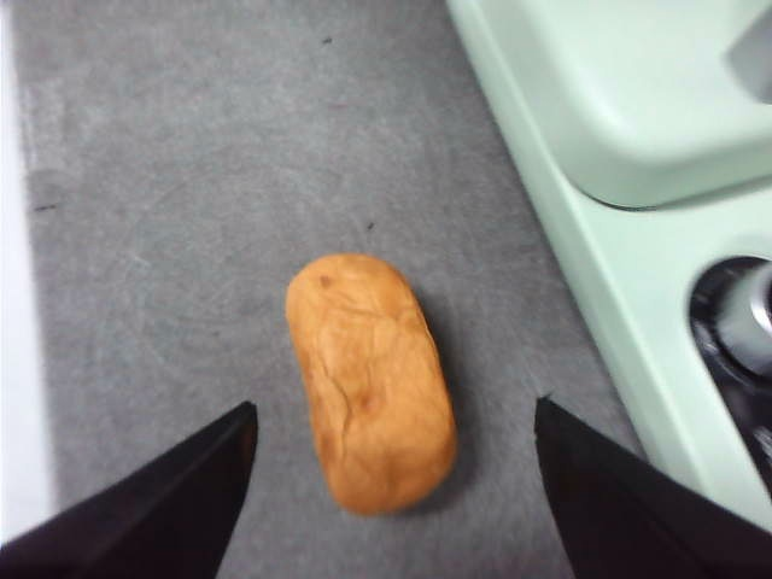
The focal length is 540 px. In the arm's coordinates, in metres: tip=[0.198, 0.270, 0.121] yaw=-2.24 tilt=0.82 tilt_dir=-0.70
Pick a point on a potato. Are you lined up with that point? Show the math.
Potato: at (370, 381)
Where the gripper would land if lowered vertically: (392, 452)
Offset right in the picture ≈ -0.007 m
Offset up in the picture ≈ 0.021 m
Picture right, in the arm's axes = (cos(yaw), sin(yaw)) = (cos(-2.24), sin(-2.24)) = (-0.620, -0.784)
Picture up, in the arm's axes = (-sin(yaw), cos(yaw)) = (0.784, -0.620)
Move = offset right × picture right + offset up × picture up = -0.007 × (-0.620, -0.784) + 0.021 × (0.784, -0.620) = (0.021, -0.008) m
Goal = tip + move = (0.198, 0.270) + (0.021, -0.008) = (0.219, 0.262) m
Distance to move = √(0.021² + (-0.008)²) = 0.022 m
Lined up (within 0.02 m)? 0.022 ≥ 0.02, so no
